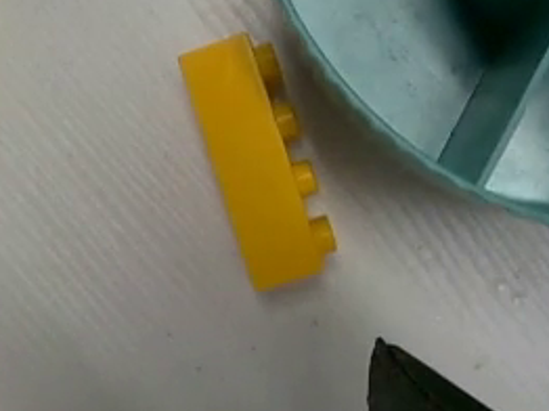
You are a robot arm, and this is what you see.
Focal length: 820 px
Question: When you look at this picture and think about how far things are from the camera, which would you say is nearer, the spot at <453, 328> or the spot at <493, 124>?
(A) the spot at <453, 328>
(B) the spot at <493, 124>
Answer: B

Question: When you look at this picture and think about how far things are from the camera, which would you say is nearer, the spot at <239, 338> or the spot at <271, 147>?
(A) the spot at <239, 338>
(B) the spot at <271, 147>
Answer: B

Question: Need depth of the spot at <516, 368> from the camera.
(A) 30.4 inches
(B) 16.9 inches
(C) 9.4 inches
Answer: C

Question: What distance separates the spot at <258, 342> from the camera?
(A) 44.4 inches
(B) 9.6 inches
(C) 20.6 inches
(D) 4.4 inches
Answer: B

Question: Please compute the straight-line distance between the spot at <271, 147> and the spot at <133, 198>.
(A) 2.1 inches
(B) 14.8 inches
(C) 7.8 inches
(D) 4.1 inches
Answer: A

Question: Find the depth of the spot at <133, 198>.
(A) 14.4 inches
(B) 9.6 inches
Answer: B

